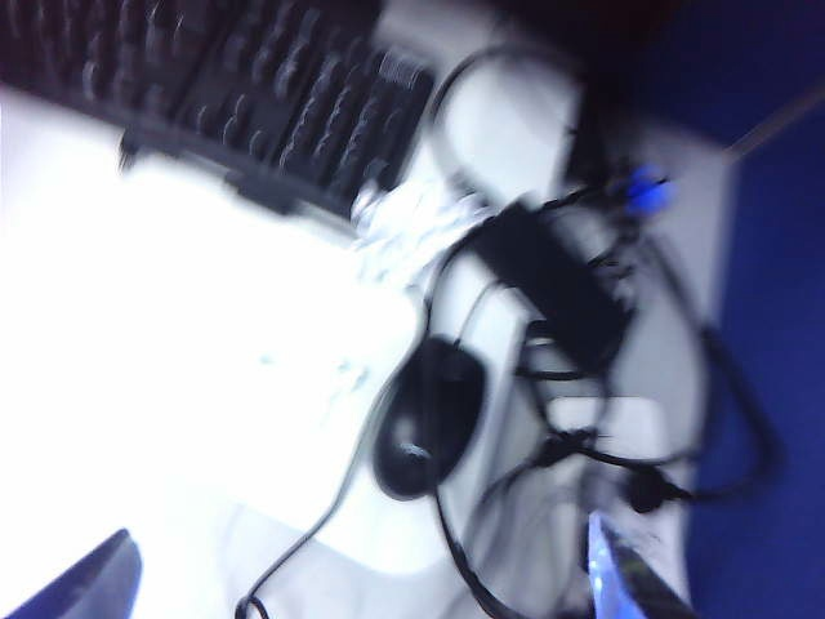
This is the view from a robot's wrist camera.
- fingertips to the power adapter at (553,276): 14.3 inches
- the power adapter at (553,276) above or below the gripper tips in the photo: above
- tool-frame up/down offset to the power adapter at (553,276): down 5.0 inches
